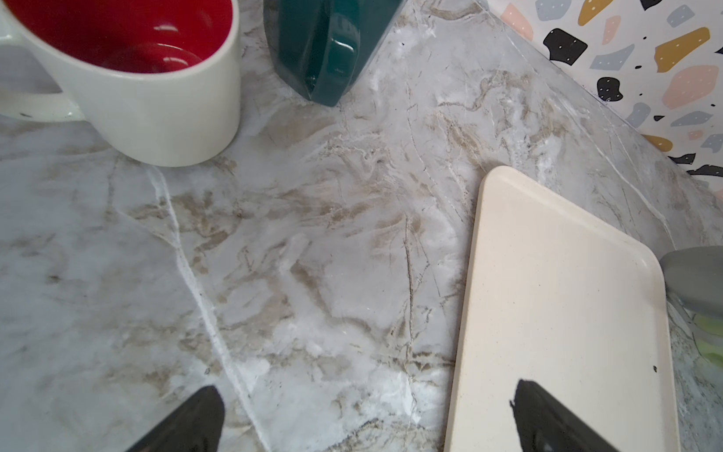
- Which sits further from the lens, the spot at pixel 392,92 or the spot at pixel 624,143? Use a full sentence.
- Of the two, the spot at pixel 624,143 and the spot at pixel 392,92, the farther is the spot at pixel 624,143.
- Which sits further from the lens, the spot at pixel 711,382 or the spot at pixel 188,286? Use a full sentence.
- Of the two, the spot at pixel 188,286 and the spot at pixel 711,382, the farther is the spot at pixel 711,382.
- Which sits further from the lens, the spot at pixel 84,242 or the spot at pixel 517,290? Use a full sentence.
- Of the two, the spot at pixel 517,290 and the spot at pixel 84,242, the farther is the spot at pixel 517,290.
- What's the camera depth reading for the spot at pixel 683,411? Give it in centimetres. A rough figure will do. Use a full sentence.
- Relative to the camera, the spot at pixel 683,411 sits at a depth of 31cm.
- How far would I have to move to get from the spot at pixel 392,92 to the spot at pixel 683,411 in a straight line? Give it in centimetres. A rough figure will do. Use a full sentence.
- The spot at pixel 683,411 lies at a distance from the spot at pixel 392,92 of about 45cm.
